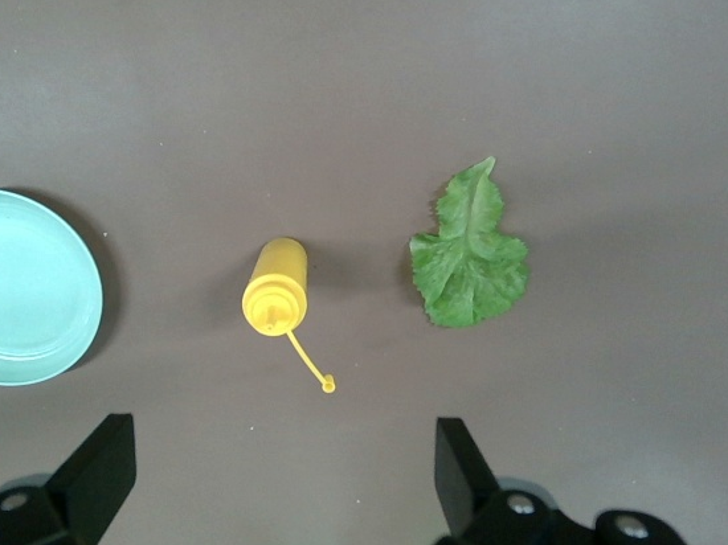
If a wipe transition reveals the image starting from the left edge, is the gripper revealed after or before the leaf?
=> Before
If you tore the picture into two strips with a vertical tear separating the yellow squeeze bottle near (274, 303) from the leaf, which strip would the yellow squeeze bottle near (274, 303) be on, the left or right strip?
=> Left
